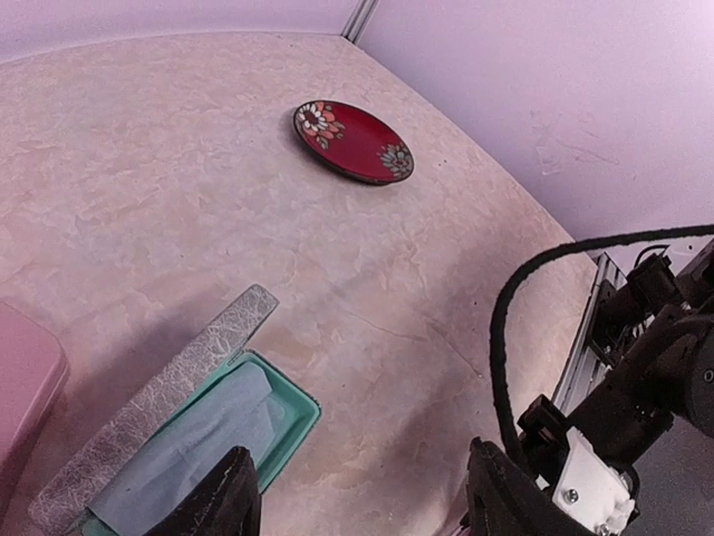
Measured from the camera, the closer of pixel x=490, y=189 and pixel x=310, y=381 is pixel x=310, y=381.
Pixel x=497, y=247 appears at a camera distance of 19.2 inches.
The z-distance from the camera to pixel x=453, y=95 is 29.5 inches.
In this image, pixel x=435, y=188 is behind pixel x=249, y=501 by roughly 16.6 inches.
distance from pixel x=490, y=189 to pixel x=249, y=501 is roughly 22.8 inches
